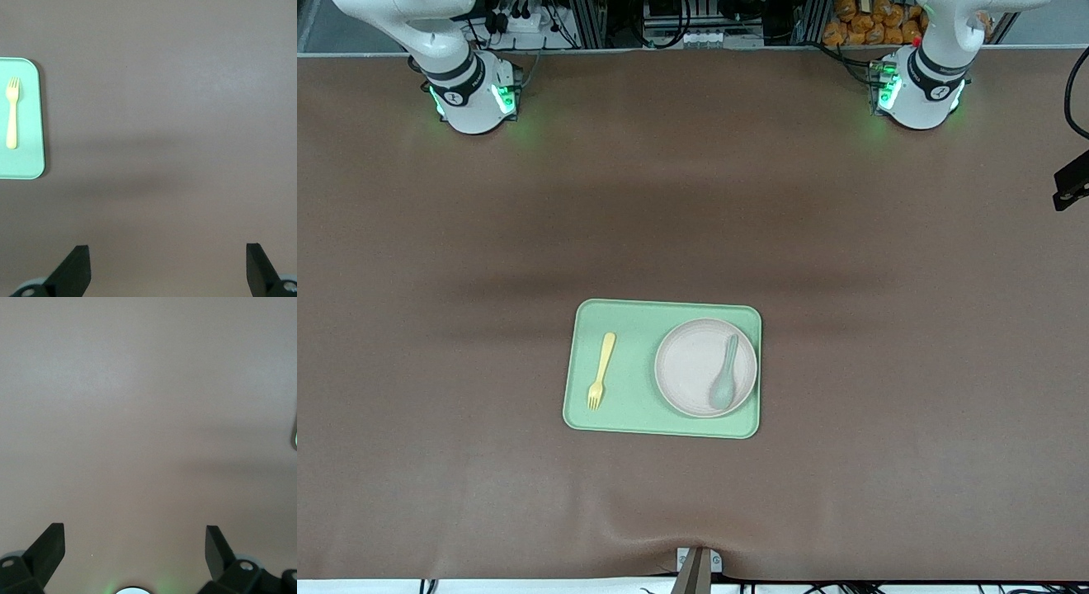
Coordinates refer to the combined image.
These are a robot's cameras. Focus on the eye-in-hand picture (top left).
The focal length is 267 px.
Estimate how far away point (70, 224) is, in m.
0.629
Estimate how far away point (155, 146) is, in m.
0.598
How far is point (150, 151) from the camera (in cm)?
60.0
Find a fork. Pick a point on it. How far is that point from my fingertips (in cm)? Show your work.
Where the fingertips would meet: at (168, 248), depth ≈ 16.4 cm
Fork: at (11, 111), depth ≈ 57.7 cm
Ahead = object depth - fingertip depth = 57.7 - 16.4 = 41.3 cm
Right of the fingertips ≈ -37.0 cm
Down from the fingertips ≈ -14.6 cm
Distance = √(ahead² + right² + down²) = √(41.3² + (-37.0)² + (-14.6)²) = 57.3 cm
